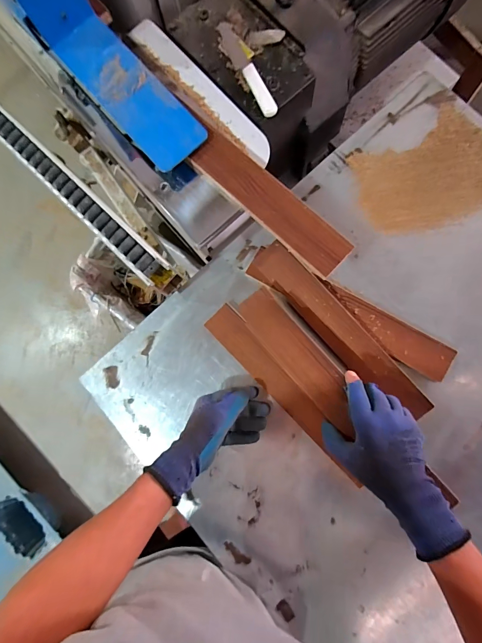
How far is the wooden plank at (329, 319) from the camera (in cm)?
52.0
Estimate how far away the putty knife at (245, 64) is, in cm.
51.0
